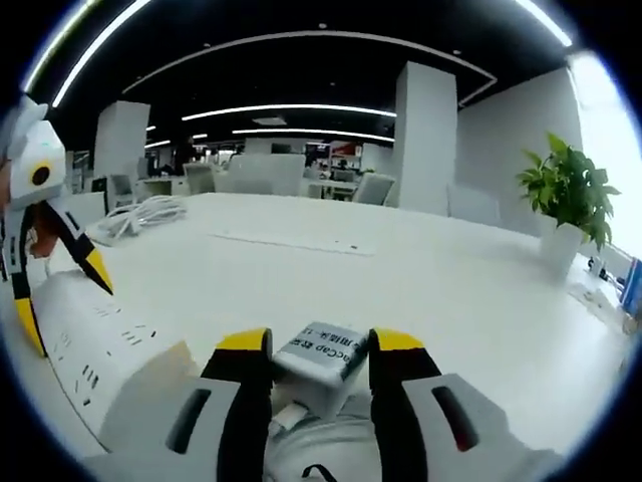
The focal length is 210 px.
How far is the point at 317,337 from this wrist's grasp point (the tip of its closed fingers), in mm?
33

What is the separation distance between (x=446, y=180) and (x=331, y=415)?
2758 mm

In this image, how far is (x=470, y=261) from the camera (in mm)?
318

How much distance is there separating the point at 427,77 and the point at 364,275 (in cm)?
287.8

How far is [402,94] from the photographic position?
2.16 meters

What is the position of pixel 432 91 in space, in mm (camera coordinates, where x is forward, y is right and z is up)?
(1863, 1381, 1812)

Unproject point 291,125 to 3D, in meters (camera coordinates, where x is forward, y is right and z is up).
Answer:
(4.252, -0.652, 2.571)

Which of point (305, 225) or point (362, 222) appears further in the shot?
point (362, 222)

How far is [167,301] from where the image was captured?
15.7 cm

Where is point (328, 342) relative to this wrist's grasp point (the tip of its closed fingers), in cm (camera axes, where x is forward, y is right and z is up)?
(-3.2, -0.7, 0.4)

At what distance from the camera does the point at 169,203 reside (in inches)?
15.84

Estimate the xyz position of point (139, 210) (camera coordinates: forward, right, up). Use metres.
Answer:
(0.316, -0.372, 0.060)

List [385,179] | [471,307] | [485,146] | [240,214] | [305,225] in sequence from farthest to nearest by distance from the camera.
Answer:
[485,146]
[385,179]
[240,214]
[305,225]
[471,307]

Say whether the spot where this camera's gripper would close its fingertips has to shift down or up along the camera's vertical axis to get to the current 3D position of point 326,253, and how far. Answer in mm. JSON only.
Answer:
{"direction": "up", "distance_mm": 34}

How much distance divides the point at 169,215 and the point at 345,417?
0.52 m

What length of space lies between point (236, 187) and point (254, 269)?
3.342 feet

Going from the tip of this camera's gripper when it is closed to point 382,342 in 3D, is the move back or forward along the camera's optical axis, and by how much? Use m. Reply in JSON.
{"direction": "back", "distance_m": 0.040}

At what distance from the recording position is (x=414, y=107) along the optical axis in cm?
200.5

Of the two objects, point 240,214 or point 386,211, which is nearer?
point 240,214

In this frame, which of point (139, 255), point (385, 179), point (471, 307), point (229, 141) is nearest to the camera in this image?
point (471, 307)

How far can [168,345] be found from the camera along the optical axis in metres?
0.09

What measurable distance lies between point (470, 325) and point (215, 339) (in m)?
0.23

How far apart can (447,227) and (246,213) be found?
0.61 metres

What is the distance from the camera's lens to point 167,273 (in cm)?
20.3

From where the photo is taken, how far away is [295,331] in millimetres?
152

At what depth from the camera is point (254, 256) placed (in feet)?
0.92

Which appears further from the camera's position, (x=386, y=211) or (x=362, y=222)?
(x=386, y=211)
